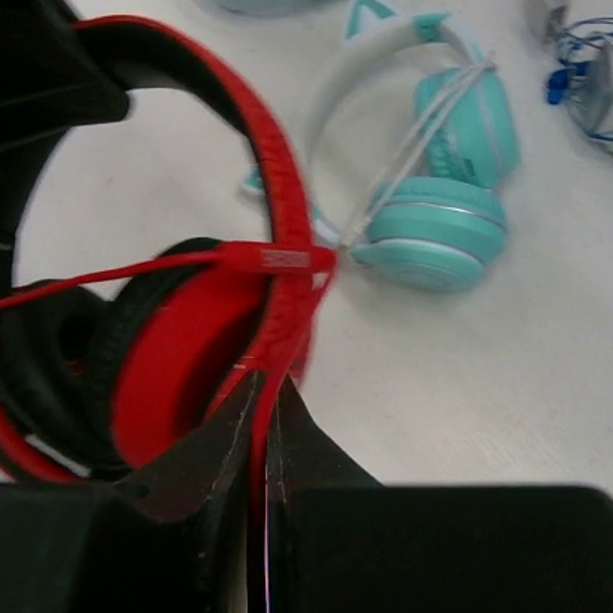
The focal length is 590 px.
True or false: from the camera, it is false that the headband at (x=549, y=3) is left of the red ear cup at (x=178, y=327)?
True.
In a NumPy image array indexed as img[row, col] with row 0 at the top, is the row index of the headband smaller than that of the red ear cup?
Yes.
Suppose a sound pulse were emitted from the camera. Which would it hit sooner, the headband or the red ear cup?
The red ear cup.
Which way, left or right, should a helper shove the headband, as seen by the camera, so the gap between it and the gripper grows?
Right.
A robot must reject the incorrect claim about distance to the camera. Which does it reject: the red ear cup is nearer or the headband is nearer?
The headband is nearer.
